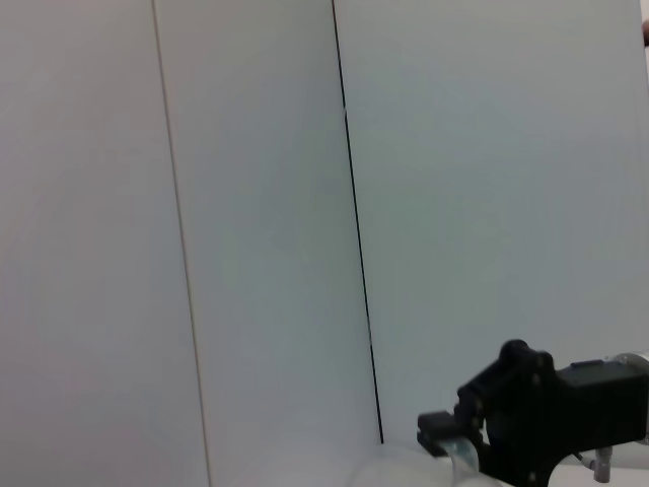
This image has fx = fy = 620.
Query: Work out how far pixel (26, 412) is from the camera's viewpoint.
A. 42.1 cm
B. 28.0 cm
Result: A
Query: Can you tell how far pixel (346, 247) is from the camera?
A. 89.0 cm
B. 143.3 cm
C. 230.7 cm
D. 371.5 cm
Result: A
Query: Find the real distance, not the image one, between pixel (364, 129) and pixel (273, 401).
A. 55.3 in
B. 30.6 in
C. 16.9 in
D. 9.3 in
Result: C
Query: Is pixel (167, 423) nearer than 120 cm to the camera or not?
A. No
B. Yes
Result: B
